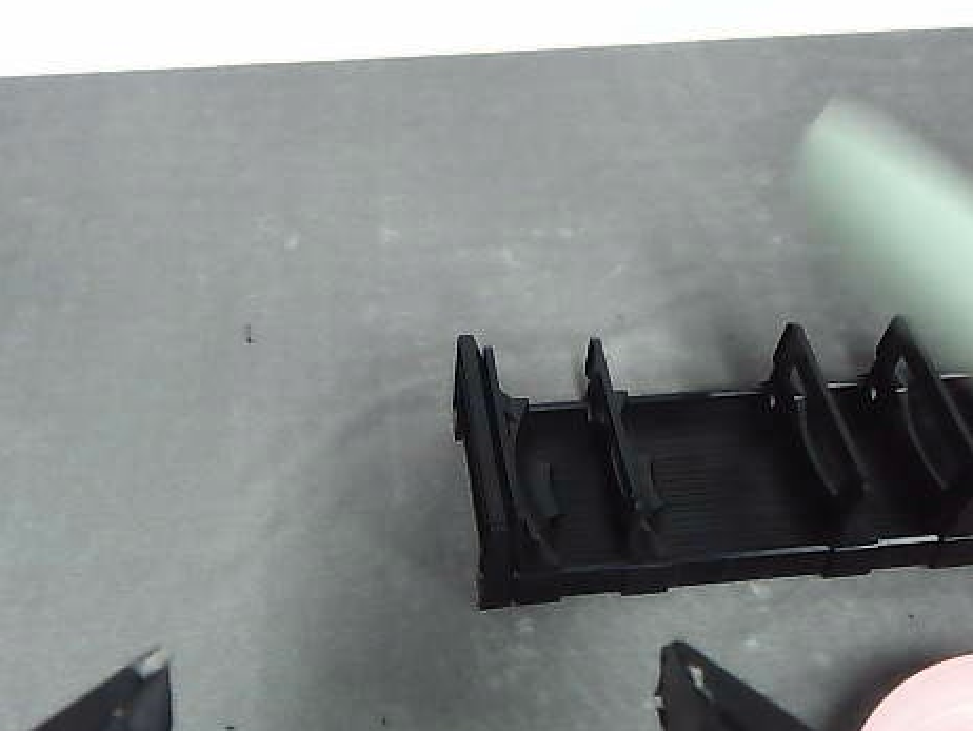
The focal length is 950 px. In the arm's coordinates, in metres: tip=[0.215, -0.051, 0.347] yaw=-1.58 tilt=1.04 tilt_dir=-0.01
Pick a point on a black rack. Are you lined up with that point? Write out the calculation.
Black rack: pixel (792, 477)
Where the gripper would land if lowered vertically: below the image
Gap right in the image: about 0.203 m
Gap up in the image: about 0.263 m
Image right, in the arm's axes = (cos(yaw), sin(yaw)) = (cos(-1.58), sin(-1.58)) = (-0.009, -1.000)
Image up, in the arm's axes = (-sin(yaw), cos(yaw)) = (1.000, -0.009)
Move = gap right * image right + gap up * image up = 0.203 * (-0.009, -1.000) + 0.263 * (1.000, -0.009) = (0.261, -0.205) m
New position = tip + move = (0.215, -0.051) + (0.261, -0.205) = (0.476, -0.256) m
Distance to move = sqrt(0.261^2 + (-0.205)^2) = 0.332 m
Lined up (within 0.02 m)? 0.332 >= 0.02, so no
